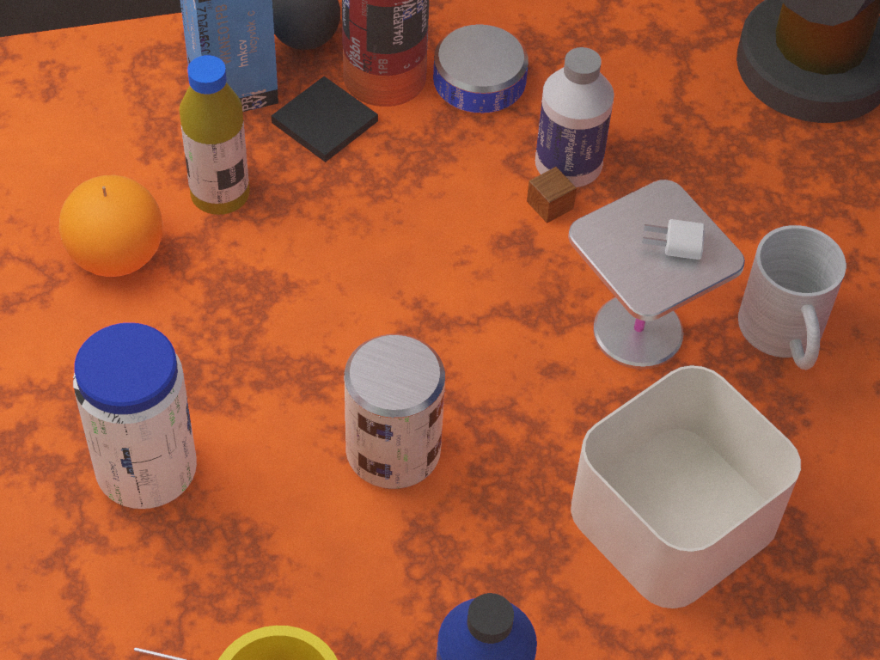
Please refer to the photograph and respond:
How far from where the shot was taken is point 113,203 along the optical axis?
140.0cm

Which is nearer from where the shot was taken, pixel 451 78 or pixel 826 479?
pixel 826 479

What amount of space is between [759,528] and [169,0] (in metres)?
0.861

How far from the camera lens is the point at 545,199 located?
1.481m

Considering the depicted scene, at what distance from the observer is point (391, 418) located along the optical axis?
125.6cm

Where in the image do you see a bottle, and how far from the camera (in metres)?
[214,139], 1.417 metres

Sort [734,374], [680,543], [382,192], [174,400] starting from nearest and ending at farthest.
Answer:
[174,400], [680,543], [734,374], [382,192]

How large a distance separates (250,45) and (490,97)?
0.217 metres

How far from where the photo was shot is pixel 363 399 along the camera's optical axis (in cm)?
125.9

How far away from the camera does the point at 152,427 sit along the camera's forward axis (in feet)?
4.052

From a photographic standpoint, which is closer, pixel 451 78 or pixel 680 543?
pixel 680 543

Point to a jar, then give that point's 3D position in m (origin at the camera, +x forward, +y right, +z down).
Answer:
[135, 414], at (1.222, -0.214, 0.059)

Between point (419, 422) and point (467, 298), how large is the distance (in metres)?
0.207

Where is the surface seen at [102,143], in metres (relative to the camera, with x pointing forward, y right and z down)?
(1.537, -0.297, -0.164)

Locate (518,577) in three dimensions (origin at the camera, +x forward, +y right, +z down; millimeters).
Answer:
(1303, 59, 185)

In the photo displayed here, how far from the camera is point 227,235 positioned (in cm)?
148.2

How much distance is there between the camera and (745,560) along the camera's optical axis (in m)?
1.313

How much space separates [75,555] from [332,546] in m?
0.192

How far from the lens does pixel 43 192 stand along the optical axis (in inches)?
59.18
